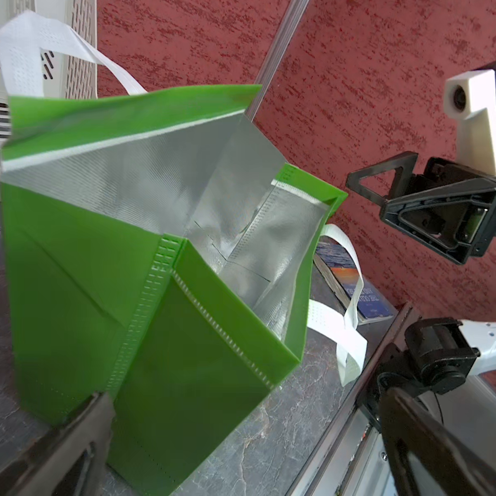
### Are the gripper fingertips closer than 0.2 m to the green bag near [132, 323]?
Yes

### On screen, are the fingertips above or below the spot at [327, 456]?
Above

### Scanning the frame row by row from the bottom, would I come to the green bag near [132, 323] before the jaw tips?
No

